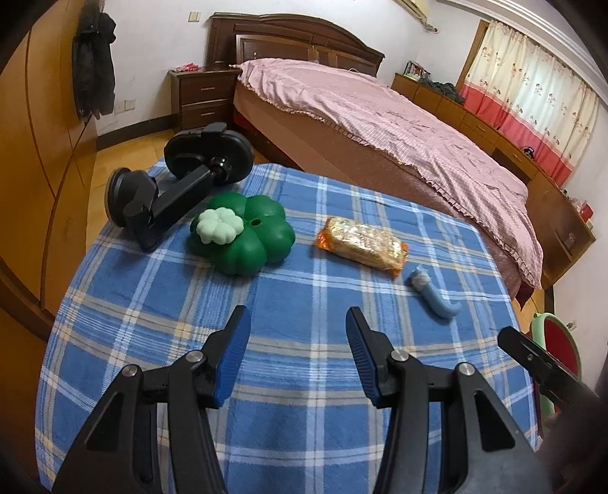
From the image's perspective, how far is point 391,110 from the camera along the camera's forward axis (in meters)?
1.25

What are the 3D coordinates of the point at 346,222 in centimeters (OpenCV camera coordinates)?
(4.7, -3.0, 23.9)

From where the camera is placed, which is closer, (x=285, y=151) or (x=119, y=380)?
(x=119, y=380)

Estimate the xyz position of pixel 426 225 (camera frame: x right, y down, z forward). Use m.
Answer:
(0.187, -0.038, 0.312)

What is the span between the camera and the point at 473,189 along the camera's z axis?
2.066 ft

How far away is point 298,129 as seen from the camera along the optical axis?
1023 mm

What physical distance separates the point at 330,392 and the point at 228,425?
0.08 metres

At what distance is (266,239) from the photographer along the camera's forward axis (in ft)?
0.65

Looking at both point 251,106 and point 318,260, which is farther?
point 251,106

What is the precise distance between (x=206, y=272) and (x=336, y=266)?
0.12 m

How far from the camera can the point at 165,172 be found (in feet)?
0.87

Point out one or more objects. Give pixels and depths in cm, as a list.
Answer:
- worktop (304, 361): 16.1 cm

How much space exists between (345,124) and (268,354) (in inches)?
36.63

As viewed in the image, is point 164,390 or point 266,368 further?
point 266,368

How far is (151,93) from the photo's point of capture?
45.81 inches

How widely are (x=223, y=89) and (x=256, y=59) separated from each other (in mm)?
458

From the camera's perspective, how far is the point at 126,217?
0.478ft

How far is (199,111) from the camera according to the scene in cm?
126.6
